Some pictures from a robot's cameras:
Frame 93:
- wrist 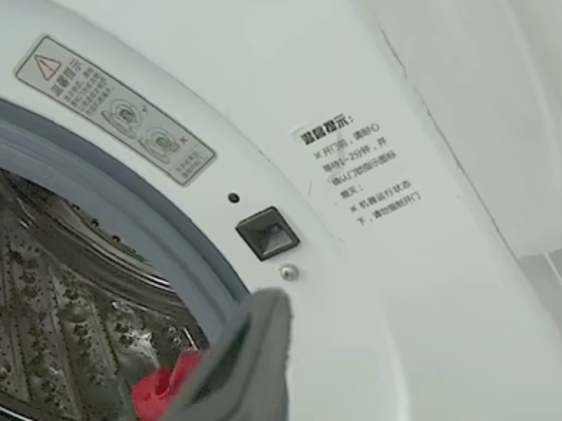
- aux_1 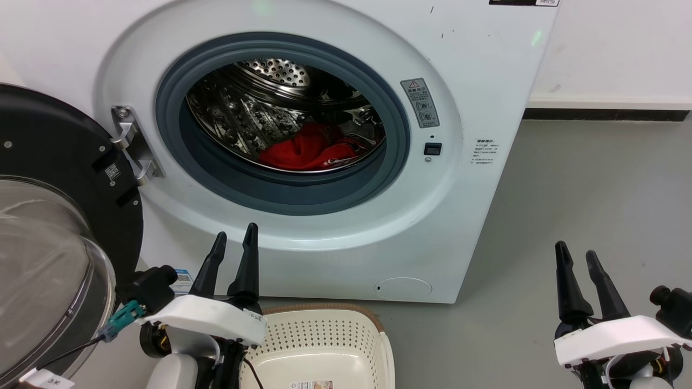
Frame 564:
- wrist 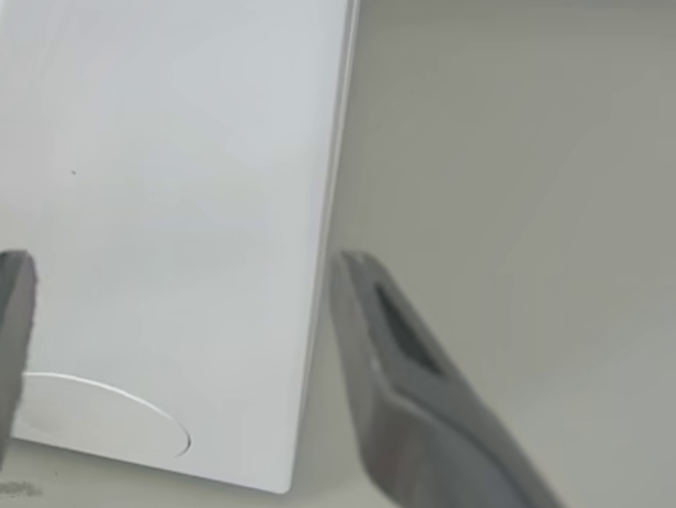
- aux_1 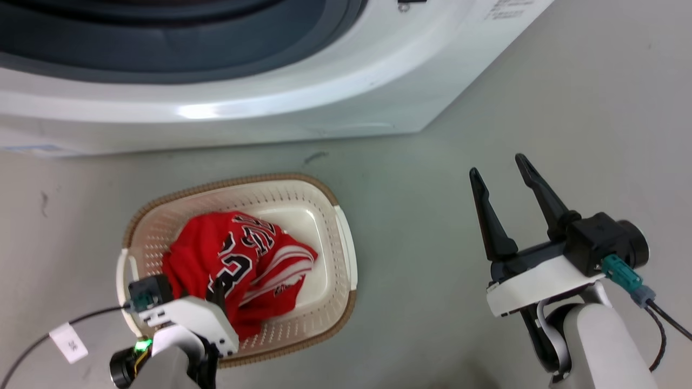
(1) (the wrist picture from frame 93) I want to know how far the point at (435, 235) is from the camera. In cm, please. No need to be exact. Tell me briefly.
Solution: 29 cm, roughly.
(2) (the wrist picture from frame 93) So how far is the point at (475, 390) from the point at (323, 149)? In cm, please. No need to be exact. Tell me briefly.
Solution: I get 14 cm.
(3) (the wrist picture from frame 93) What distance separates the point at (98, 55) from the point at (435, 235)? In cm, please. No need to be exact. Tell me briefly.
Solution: The distance is about 15 cm.
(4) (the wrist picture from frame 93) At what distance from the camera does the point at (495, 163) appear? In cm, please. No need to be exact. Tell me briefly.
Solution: The camera is 33 cm from the point at (495, 163).
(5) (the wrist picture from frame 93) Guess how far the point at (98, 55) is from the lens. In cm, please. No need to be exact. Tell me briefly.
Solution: The depth is 31 cm.
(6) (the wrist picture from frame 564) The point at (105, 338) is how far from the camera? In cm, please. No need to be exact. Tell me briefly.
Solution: Depth: 32 cm.
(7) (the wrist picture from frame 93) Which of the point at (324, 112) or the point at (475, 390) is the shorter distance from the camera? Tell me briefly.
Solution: I'd say the point at (324, 112).
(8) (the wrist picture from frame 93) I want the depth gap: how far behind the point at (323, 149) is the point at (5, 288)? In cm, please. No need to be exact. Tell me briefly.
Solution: The point at (5, 288) sits 41 cm further back.
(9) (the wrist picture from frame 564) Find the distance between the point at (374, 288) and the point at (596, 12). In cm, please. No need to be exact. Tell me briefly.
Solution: Somewhere around 78 cm.
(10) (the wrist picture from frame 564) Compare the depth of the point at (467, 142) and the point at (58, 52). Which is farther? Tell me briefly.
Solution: The point at (467, 142) is the more distant one.
